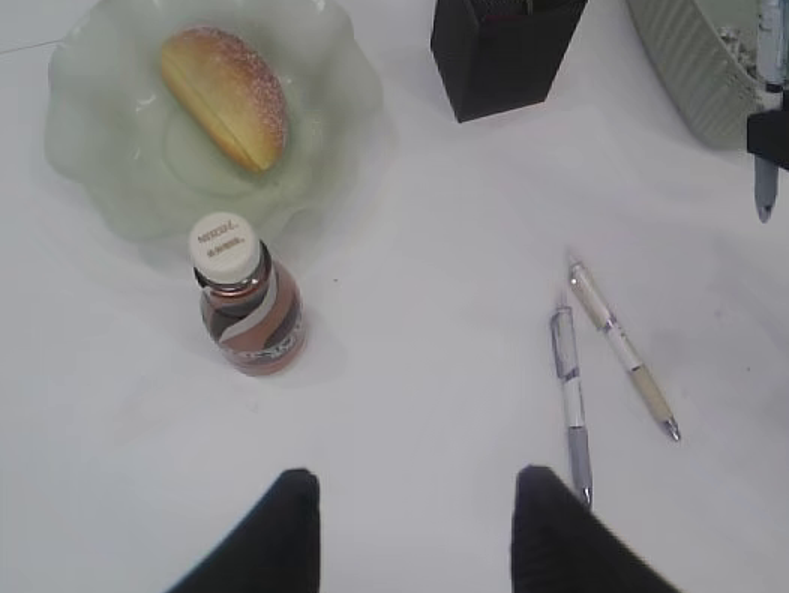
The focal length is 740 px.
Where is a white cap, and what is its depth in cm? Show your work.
Location: (224, 242)
Endpoints: (203, 218), (243, 278)
Apparent size = sqrt((243 - 203)**2 + (278 - 218)**2) = 72 px
Physical size ~ 3.3 cm
Distance from the camera = focal length * physical size / apparent size = 740 * 3.3 / 72 = 33.9 cm
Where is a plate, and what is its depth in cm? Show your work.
Location: (120, 134)
Endpoints: (48, 115), (375, 115)
Apparent size = 375 - 48 = 327 px
Physical size ~ 21.3 cm
Distance from the camera = focal length * physical size / apparent size = 740 * 21.3 / 327 = 48.2 cm
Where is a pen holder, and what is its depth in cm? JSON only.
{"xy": [497, 59], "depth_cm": 49.1}
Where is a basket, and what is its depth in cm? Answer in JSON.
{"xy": [710, 87], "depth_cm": 51.0}
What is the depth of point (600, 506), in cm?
48.3
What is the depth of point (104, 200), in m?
0.470
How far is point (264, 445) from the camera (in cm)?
48.1
